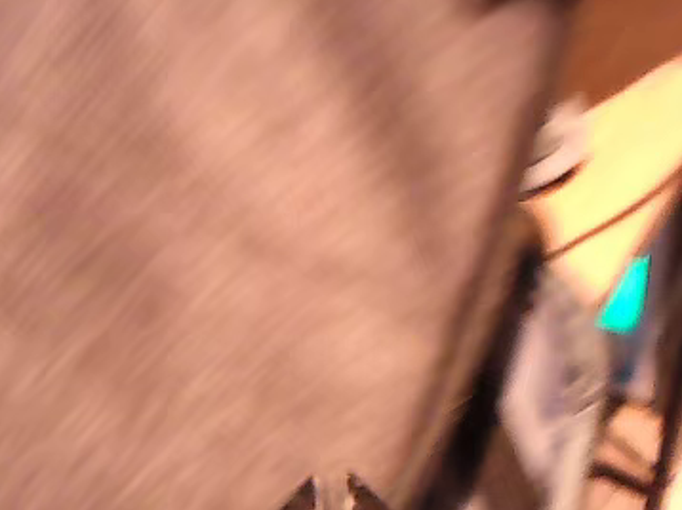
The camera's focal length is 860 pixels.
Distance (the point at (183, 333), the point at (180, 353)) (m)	0.006
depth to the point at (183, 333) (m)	0.229
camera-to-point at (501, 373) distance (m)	0.284
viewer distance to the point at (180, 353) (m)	0.227
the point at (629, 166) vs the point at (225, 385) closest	point at (225, 385)
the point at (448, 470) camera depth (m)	0.253
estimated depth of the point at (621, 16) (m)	0.494
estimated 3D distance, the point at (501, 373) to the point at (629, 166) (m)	0.188
